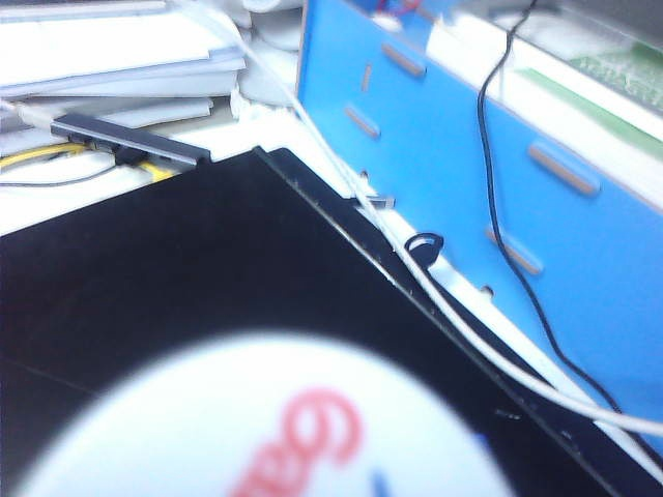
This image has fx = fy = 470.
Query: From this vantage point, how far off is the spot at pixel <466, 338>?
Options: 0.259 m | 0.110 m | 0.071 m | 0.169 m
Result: 0.259 m
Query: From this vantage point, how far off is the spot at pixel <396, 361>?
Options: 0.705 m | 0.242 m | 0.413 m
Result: 0.242 m
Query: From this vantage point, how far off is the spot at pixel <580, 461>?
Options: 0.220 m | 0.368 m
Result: 0.220 m
